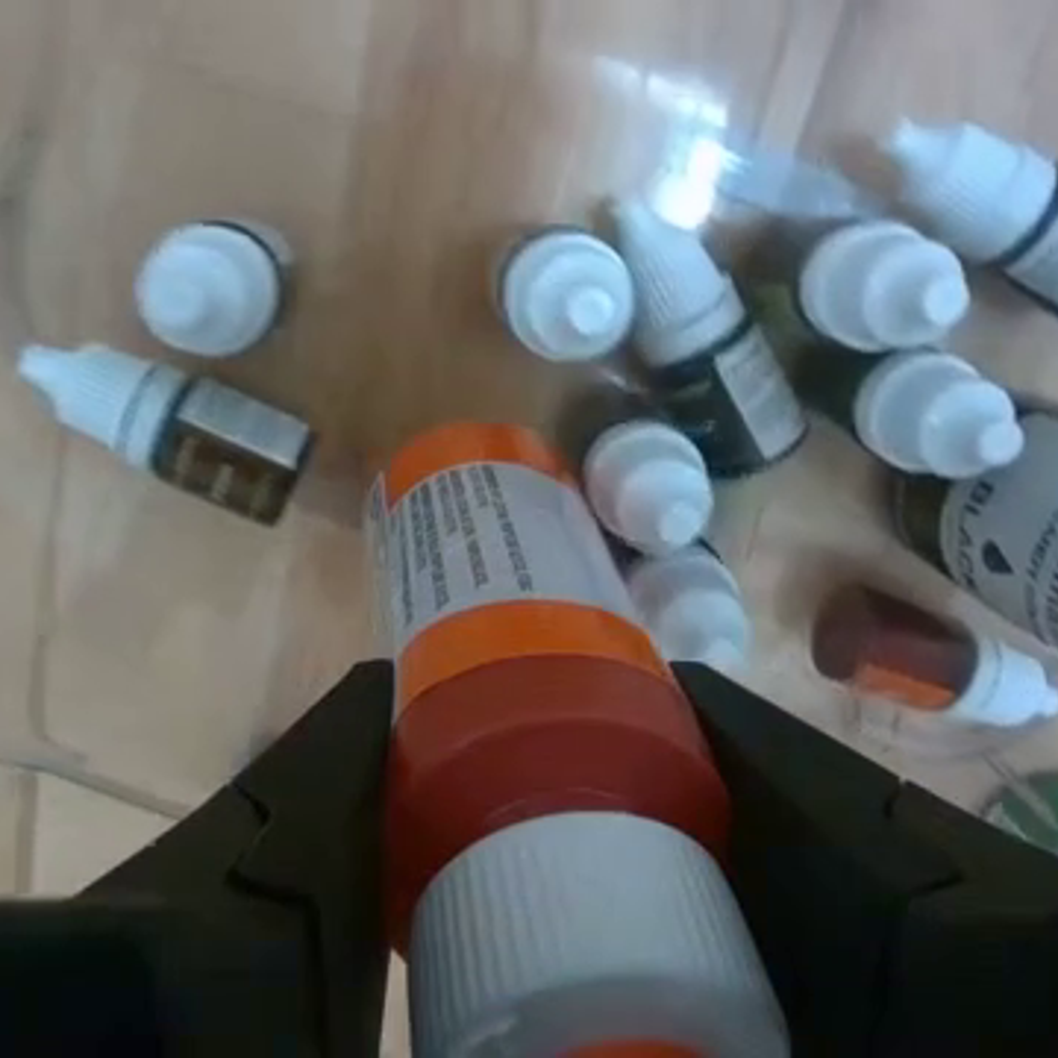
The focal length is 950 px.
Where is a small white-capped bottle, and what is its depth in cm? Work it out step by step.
Location: (213, 277)
Endpoints: (141, 270), (282, 300)
Size in pixels = √((282 - 141)² + (300 - 270)²) = 144 px
True size ≈ 2.0 cm
Depth = focal length × true size / size in pixels = 950 × 2.0 / 144 = 13.2 cm
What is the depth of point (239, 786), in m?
0.076
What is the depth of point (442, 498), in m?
0.121
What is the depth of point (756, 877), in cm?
7.8
